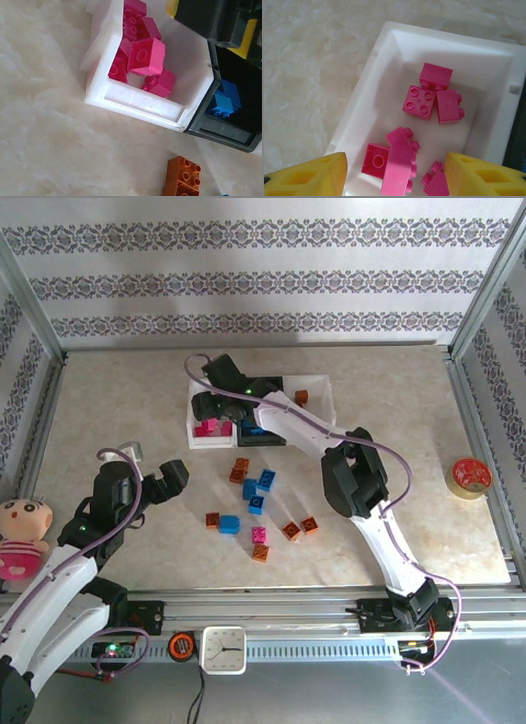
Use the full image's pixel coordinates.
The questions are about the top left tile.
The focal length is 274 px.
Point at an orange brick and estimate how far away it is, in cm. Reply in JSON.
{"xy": [182, 185], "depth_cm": 28.2}
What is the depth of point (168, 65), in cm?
34.5
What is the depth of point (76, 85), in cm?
28.7
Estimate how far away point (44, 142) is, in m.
0.24
